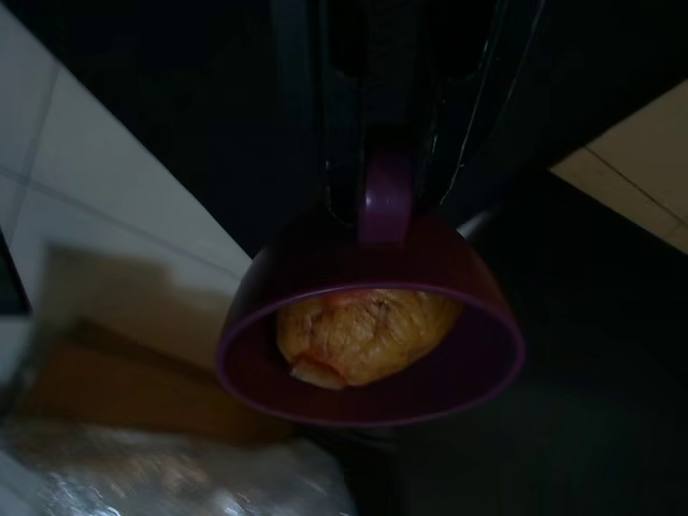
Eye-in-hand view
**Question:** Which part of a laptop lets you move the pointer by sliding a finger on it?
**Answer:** The touchpad

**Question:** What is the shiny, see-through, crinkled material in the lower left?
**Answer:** Clear plastic wrapping

**Question:** the depth at the purple bowl @ (371, 263)?
**Answer:** ~98 millimeters

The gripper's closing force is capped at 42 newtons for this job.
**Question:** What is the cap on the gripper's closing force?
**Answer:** 42 newtons

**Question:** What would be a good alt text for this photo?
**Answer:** A dim view from a gripper above a tiled floor, with a dark purple handled container holding a wrinkled yellow-brown item.

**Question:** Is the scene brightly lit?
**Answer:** No, it's dim.

